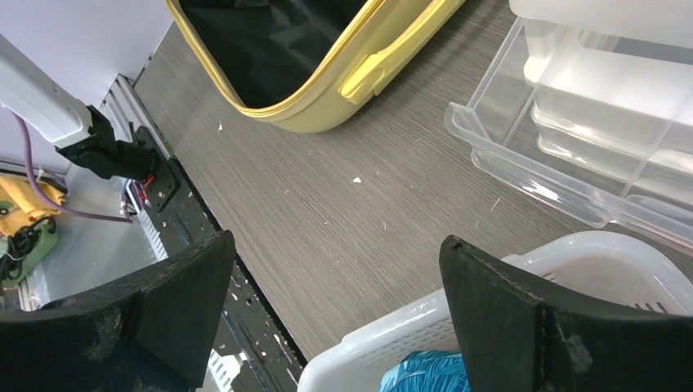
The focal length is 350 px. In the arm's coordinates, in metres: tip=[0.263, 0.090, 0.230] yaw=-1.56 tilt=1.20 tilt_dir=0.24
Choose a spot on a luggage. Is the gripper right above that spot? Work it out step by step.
Luggage: pixel (299, 57)
Going straight down, the gripper lands at: (453, 272)
Error right in the image: about -0.176 m
Error up in the image: about 0.289 m
Image right, in the arm's axes = (cos(yaw), sin(yaw)) = (cos(-1.56), sin(-1.56)) = (0.011, -1.000)
Image up, in the arm's axes = (-sin(yaw), cos(yaw)) = (1.000, 0.011)
Move = error right * image right + error up * image up = -0.176 * (0.011, -1.000) + 0.289 * (1.000, 0.011) = (0.287, 0.179) m
Target = tip + move = (0.263, 0.090) + (0.287, 0.179) = (0.550, 0.269) m
Distance to move = sqrt(0.287^2 + 0.179^2) = 0.338 m
Lined up (within 0.02 m)? 0.338 >= 0.02, so no
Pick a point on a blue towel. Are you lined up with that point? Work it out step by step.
Blue towel: pixel (429, 371)
Going straight down, the gripper lands at: (453, 272)
Error right in the image: about 0.000 m
Error up in the image: about -0.071 m
Image right, in the arm's axes = (cos(yaw), sin(yaw)) = (cos(-1.56), sin(-1.56)) = (0.011, -1.000)
Image up, in the arm's axes = (-sin(yaw), cos(yaw)) = (1.000, 0.011)
Move = error right * image right + error up * image up = 0.000 * (0.011, -1.000) + (-0.071) * (1.000, 0.011) = (-0.071, -0.001) m
Target = tip + move = (0.263, 0.090) + (-0.071, -0.001) = (0.192, 0.089) m
Distance to move = sqrt((-0.071)^2 + (-0.001)^2) = 0.071 m
Lined up (within 0.02 m)? 0.071 >= 0.02, so no
